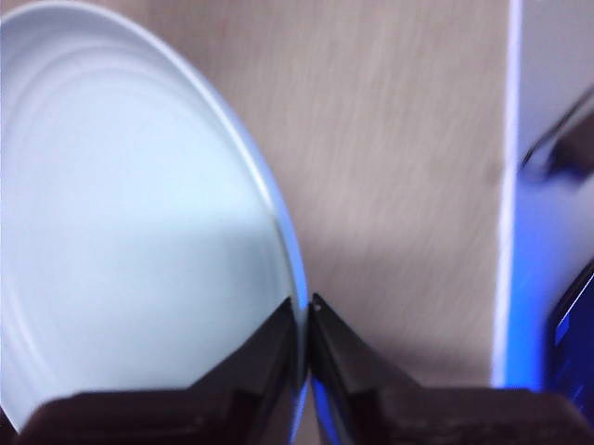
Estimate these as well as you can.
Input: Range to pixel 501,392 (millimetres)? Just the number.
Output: 57
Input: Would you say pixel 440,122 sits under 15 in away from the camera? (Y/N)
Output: Y
